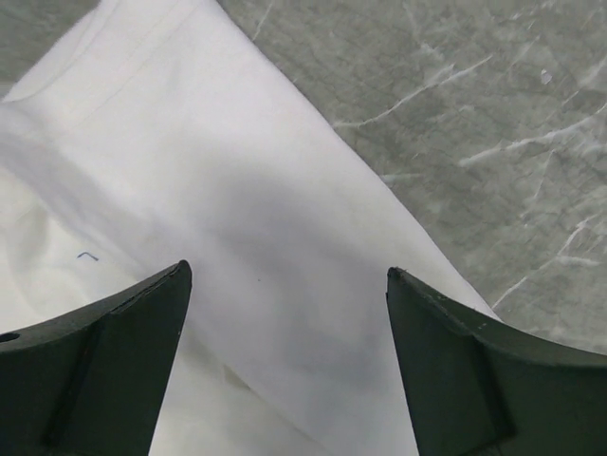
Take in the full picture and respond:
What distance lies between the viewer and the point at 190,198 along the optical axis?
0.579 ft

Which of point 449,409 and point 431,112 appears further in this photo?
point 431,112

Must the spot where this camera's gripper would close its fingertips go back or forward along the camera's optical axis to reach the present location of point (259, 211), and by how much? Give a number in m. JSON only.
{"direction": "forward", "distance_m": 0.033}

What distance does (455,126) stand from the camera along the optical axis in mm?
193

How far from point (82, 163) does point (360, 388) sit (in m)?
0.180

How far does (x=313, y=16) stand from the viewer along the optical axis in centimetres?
17.5

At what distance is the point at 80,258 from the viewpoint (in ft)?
0.563

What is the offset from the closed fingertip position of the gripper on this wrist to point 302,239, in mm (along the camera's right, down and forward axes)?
(6, -13, 38)

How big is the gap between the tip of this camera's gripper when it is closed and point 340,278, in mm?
51

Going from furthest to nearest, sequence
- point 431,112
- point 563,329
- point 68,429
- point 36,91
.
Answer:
point 563,329 > point 431,112 > point 36,91 > point 68,429

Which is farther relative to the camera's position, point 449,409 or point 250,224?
point 250,224

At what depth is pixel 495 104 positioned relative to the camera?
19.4 cm

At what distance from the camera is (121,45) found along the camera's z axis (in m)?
0.162

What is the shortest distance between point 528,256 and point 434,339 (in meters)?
0.149

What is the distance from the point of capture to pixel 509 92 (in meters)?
0.195

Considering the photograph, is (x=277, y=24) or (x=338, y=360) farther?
(x=338, y=360)

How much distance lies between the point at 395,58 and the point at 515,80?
68 mm

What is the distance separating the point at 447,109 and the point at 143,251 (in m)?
0.167

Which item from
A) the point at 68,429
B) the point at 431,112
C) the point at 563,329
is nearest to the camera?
the point at 68,429

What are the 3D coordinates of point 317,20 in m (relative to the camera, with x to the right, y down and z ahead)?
(0.007, -0.100, 0.175)

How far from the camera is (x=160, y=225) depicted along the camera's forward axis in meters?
0.176

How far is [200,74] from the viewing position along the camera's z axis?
0.170 m

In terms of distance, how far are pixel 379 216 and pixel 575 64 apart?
13.6cm

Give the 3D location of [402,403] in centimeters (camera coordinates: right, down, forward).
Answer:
(5.7, 9.7, 20.8)

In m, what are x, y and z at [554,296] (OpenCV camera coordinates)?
(0.148, 0.039, 0.215)

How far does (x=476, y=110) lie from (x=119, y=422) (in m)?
0.204

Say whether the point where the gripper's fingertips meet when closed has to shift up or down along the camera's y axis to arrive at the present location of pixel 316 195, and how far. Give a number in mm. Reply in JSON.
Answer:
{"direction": "up", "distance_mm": 35}
